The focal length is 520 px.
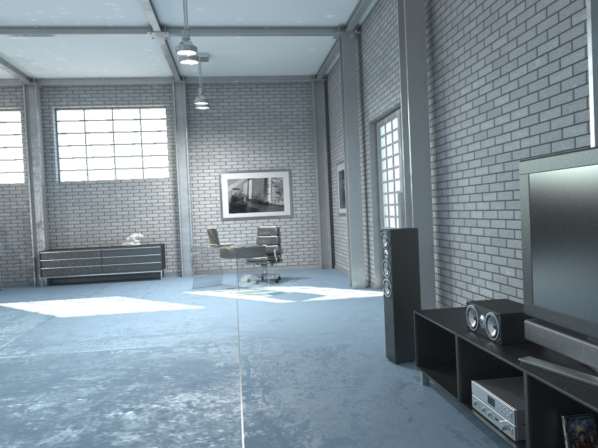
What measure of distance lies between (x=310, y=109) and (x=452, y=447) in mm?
9025

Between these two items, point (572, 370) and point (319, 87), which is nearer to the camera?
point (572, 370)

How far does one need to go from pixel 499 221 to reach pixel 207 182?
296 inches

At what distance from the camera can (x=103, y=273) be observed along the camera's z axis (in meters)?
9.90

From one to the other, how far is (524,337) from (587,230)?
31.9 inches

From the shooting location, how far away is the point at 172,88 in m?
10.5

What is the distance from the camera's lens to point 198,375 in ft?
12.9

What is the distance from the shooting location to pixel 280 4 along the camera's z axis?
6.94 meters

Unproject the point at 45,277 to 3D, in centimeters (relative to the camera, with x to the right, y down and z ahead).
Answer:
(-478, 101, 978)

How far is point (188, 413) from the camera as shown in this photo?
3.20 metres

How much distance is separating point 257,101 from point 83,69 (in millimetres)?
3360

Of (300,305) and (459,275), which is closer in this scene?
(459,275)

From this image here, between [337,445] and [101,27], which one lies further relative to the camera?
[101,27]

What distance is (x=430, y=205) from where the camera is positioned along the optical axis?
509 centimetres

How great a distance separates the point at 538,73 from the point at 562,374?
7.02 feet

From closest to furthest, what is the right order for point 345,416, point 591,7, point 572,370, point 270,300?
point 572,370, point 591,7, point 345,416, point 270,300

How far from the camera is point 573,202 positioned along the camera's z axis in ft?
6.95

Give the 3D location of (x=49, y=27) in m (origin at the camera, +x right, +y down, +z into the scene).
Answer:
(-3.53, -2.79, 7.35)

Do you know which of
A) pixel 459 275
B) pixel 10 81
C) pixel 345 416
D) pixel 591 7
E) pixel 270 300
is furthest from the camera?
pixel 10 81

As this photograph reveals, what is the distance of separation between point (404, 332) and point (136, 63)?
293 inches

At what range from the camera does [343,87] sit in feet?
26.3

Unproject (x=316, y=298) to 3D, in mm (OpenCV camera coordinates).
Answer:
(239, 1032, 7180)

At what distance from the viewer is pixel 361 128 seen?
26.6ft
